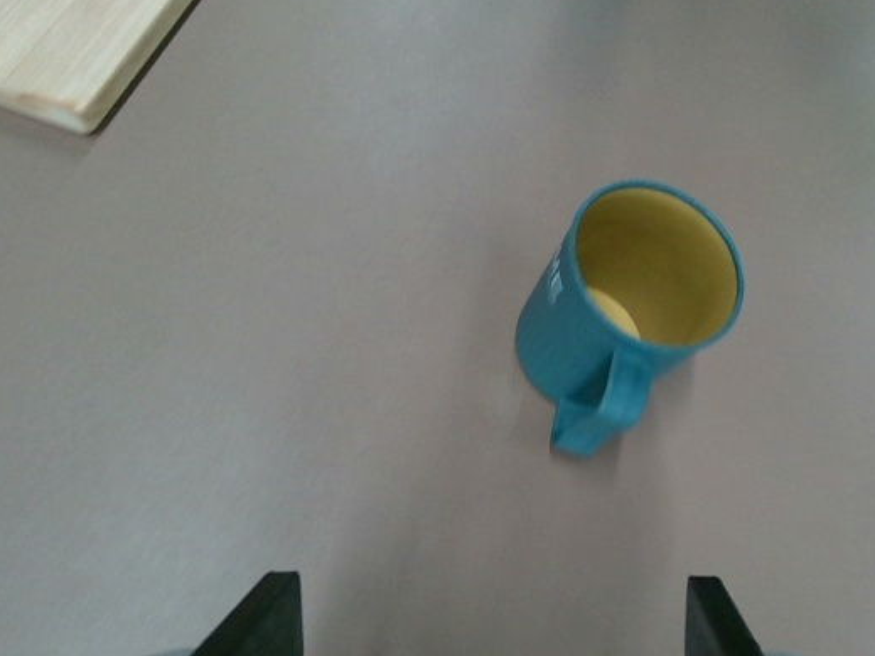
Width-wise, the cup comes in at 6.5 centimeters.
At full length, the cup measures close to 11.5 centimeters.
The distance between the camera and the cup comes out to 32.8 centimeters.
